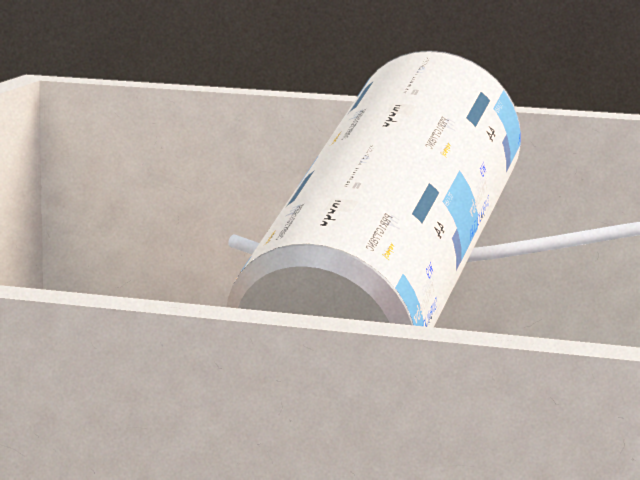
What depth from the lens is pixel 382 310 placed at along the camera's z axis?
60.6 centimetres

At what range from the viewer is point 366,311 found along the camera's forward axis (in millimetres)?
608

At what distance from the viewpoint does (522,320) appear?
795mm

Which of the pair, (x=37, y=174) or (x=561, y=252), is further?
(x=37, y=174)

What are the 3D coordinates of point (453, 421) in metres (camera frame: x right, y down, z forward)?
(0.029, 0.039, 0.498)

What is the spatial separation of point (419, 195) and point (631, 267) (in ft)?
0.518

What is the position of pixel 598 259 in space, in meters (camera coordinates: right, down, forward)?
(0.094, 0.007, 0.782)

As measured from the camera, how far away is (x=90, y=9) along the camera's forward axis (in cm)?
129.5

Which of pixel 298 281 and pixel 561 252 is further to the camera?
pixel 561 252

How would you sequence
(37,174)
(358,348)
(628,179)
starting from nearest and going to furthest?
(358,348) → (628,179) → (37,174)

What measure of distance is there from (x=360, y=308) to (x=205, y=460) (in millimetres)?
101

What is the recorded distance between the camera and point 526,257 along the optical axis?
790mm

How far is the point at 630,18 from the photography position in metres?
1.396

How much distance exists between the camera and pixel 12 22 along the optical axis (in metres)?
1.283

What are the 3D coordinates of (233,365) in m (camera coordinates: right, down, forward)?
(-0.019, 0.028, 0.512)

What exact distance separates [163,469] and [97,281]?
32.7 cm

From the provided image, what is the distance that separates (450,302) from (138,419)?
0.960 feet

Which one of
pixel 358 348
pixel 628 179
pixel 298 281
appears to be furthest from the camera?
pixel 628 179

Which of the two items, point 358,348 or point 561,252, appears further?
point 561,252

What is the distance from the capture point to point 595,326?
78.7cm

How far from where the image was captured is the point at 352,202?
628mm

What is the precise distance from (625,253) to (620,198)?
0.019m

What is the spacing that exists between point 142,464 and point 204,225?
30.7cm
